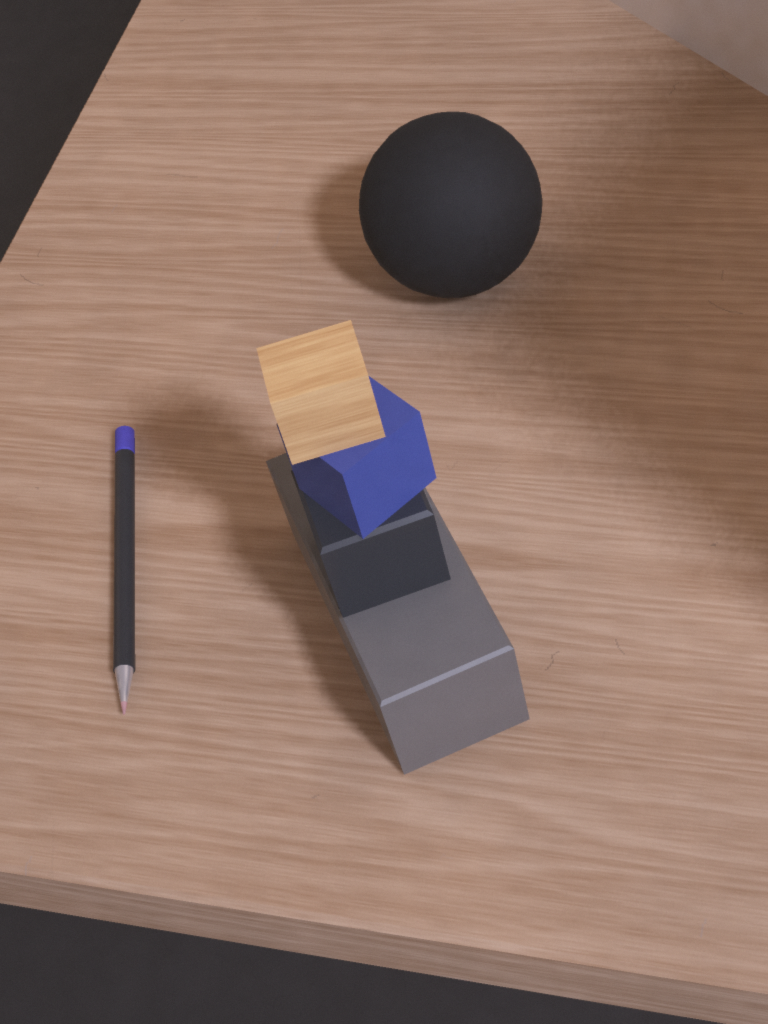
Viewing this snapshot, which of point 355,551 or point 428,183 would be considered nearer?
point 355,551

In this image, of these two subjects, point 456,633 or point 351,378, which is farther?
point 456,633

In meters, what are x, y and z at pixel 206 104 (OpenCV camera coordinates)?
(-0.078, -0.179, 0.713)

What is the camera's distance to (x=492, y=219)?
0.561m

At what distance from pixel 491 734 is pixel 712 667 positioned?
0.070m

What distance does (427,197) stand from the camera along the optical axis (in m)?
0.558

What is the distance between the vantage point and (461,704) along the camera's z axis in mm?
469

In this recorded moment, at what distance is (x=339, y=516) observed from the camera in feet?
1.482

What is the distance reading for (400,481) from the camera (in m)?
0.446

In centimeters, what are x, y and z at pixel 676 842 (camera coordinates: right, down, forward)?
(8.2, 9.3, 45.6)

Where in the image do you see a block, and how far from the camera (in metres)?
(320,392), 0.414 metres

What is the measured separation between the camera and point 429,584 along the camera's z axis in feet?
1.553

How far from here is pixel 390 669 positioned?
0.460 m

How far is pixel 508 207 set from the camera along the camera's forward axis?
56.4 centimetres

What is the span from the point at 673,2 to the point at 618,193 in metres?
0.098

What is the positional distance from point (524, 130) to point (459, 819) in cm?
31.1

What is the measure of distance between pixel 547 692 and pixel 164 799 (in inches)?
4.78

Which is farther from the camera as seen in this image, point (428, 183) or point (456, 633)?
point (428, 183)
